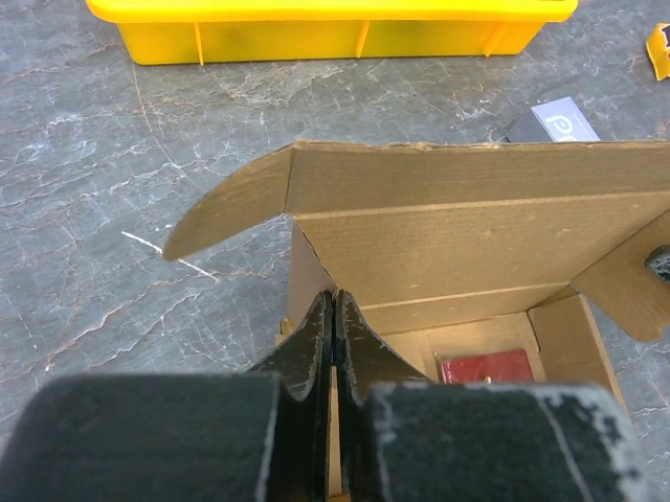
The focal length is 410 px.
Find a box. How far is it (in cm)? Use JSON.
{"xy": [163, 31], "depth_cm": 27.5}
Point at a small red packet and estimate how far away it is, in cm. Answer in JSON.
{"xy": [500, 366], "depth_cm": 26.6}
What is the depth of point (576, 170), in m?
0.138
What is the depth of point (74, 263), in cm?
24.6
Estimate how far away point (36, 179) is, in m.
0.259
